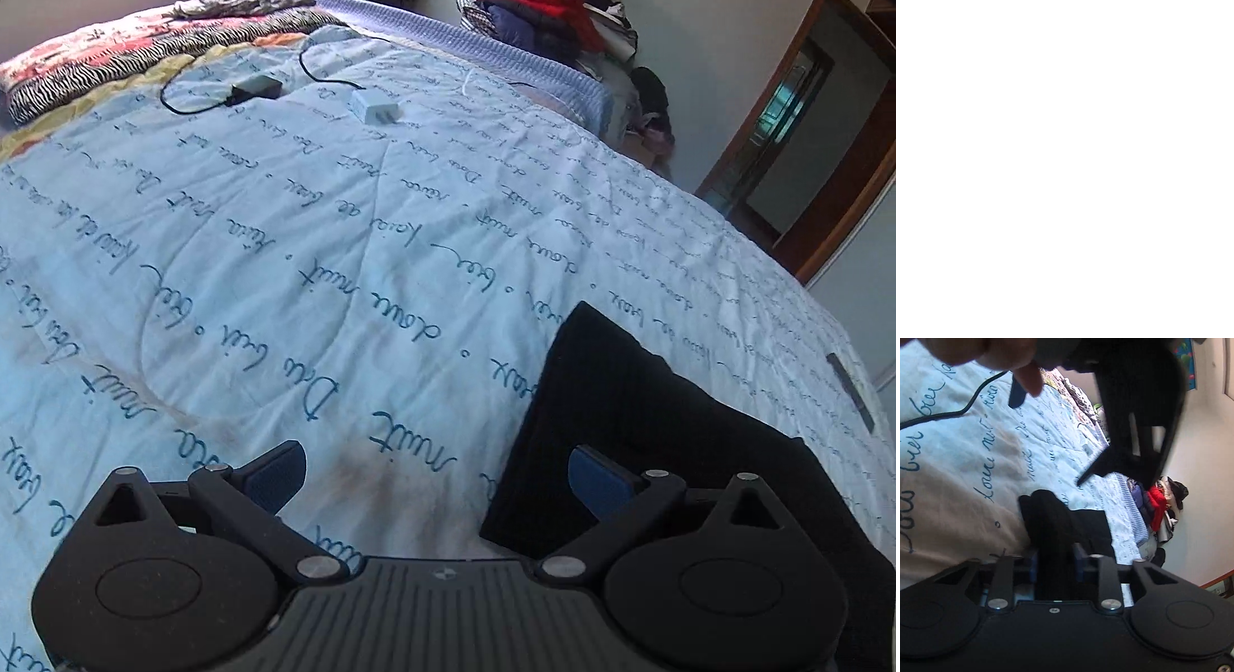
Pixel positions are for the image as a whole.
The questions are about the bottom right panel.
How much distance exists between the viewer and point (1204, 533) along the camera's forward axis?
2122mm

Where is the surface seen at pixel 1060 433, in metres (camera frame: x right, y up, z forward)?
(-0.013, 0.173, 0.440)

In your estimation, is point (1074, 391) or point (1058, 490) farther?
point (1074, 391)

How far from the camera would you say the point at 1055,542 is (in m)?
0.16

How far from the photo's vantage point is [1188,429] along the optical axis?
8.419 feet

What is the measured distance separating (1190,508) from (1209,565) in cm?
85.3

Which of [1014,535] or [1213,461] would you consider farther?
[1213,461]

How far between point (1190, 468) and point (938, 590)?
311.1 centimetres

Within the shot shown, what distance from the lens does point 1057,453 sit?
0.36 metres

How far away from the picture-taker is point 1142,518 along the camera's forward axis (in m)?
1.98

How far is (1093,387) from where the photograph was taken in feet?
6.69

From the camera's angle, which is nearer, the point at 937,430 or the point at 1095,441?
the point at 937,430

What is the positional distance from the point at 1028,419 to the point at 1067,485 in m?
0.14

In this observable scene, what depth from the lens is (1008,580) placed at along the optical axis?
0.230ft

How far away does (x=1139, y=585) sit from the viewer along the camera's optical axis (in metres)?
0.07

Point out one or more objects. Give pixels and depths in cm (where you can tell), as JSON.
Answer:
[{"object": "black cable", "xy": [912, 422]}, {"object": "black pants", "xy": [1054, 523], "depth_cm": 17.3}]

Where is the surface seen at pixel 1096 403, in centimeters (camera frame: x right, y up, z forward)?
(40.1, 133.9, 225.2)

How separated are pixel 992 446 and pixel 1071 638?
0.622ft
